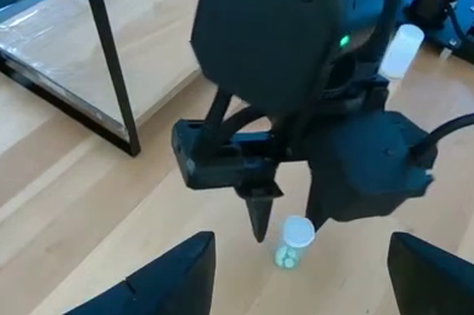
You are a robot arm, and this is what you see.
Q1. Not the length, the width: how wide is the white cap @ (298,227)? (in cm)
A1. about 2.5 centimeters

Q2. distance camera the white cap @ (298,227)
(in cm)
A2. about 31.6 centimeters

